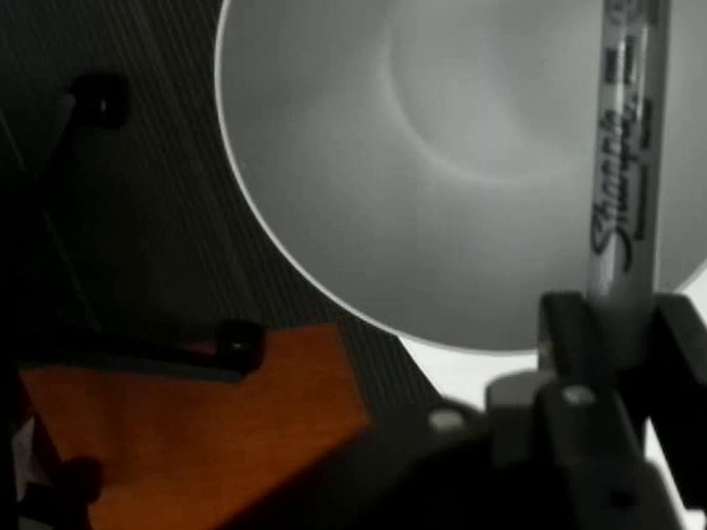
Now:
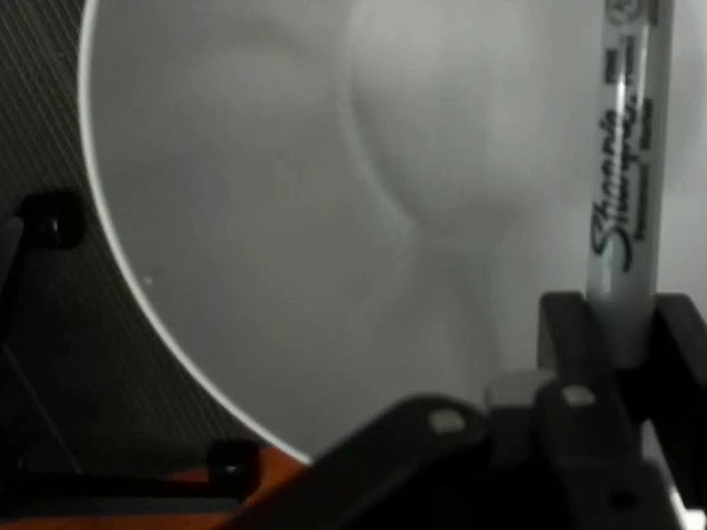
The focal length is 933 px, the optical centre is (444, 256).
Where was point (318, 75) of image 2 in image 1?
[376, 43]
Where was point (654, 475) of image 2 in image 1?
on the gripper
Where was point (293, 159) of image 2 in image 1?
[351, 101]
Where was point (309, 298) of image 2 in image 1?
[352, 199]
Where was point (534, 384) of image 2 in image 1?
on the gripper
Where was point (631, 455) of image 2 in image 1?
on the gripper
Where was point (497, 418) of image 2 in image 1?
on the gripper
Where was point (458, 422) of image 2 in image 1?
on the gripper
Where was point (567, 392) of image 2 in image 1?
on the gripper
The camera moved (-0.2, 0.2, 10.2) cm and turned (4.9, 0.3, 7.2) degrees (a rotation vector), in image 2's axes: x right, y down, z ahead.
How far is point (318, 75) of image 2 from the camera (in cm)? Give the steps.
Match in image 1: (376, 43)
Lens distortion: small
With the camera's turn undone = (376, 43) rotated by (-4.9, -0.3, -7.2) degrees = (351, 136)
Disparity in y = 136 − 75 = 61 px
Pixels from centre = 136 − 256 = -120 px
Depth = (focal length × move down − pixels from centre × move ahead) / disparity = (933 × 0.2 − (-120) × 10.2) / 61 = (186.6 − (-1224)) / 61 = 1410.6 / 61 = 23.1 cm
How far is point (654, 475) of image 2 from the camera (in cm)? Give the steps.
Match in image 1: it moves with the camera, so can't triangulate
Estimated depth ≈ 10.2 cm
